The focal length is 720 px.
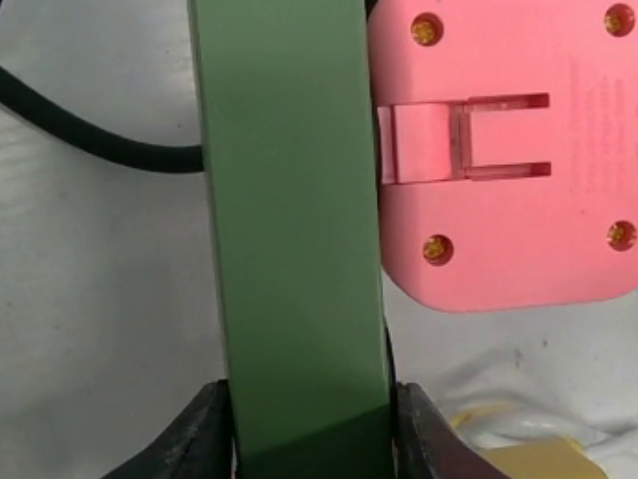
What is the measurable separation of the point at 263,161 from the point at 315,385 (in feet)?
0.127

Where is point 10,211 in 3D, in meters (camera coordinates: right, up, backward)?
(-0.074, 0.006, -0.177)

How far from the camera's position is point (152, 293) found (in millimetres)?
194

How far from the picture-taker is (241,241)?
0.389 ft

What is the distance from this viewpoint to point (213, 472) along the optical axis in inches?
4.40

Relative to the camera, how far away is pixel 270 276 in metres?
0.120

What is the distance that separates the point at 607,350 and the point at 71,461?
21.1 cm

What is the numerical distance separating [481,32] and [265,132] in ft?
0.144

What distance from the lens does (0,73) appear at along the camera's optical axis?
17.3 cm

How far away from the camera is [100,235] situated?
188mm

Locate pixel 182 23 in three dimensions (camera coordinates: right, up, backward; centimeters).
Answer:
(-3.6, 5.8, -19.8)

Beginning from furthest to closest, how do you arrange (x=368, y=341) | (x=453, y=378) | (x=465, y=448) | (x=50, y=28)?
(x=453, y=378) > (x=50, y=28) > (x=368, y=341) > (x=465, y=448)

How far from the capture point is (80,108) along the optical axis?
18.5 cm

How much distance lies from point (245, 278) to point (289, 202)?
14 mm

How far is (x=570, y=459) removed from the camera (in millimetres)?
151

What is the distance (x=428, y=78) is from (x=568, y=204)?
3.5 centimetres

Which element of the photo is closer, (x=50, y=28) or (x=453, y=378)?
(x=50, y=28)

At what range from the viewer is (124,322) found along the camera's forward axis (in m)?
0.191

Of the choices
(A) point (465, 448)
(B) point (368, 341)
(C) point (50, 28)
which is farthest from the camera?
(C) point (50, 28)

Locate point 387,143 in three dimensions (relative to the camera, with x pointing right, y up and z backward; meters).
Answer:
(0.012, 0.017, -0.130)

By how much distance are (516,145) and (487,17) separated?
0.91 inches

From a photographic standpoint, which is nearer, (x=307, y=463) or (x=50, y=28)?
(x=307, y=463)

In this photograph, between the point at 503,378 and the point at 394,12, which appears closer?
the point at 394,12
